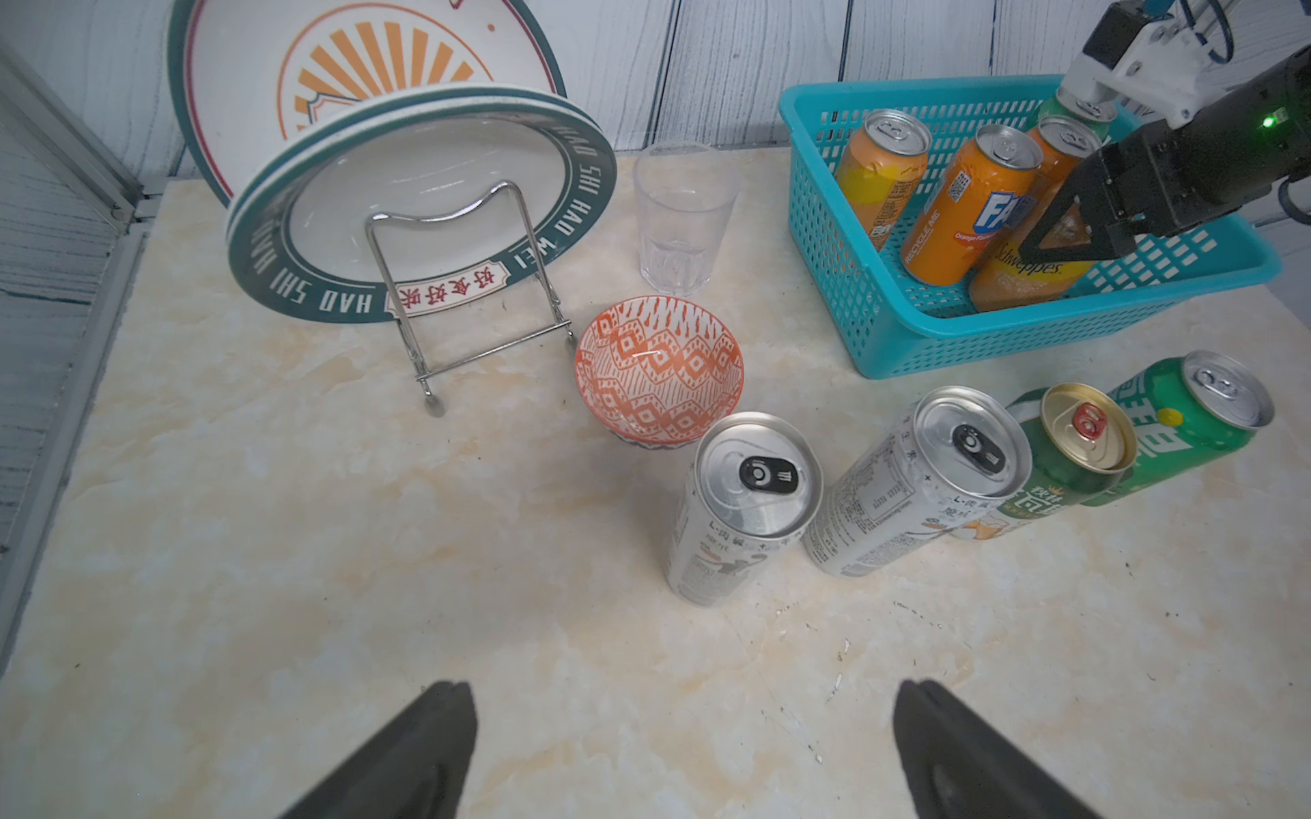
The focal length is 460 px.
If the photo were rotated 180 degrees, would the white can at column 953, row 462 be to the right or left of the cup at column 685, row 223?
Left.

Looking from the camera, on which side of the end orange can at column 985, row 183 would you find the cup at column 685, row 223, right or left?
Left.

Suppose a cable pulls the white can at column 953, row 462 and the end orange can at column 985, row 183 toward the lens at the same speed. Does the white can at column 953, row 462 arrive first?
Yes.

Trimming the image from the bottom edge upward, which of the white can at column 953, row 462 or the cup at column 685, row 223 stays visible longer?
The cup.

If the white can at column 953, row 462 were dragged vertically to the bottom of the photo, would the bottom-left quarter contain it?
No.

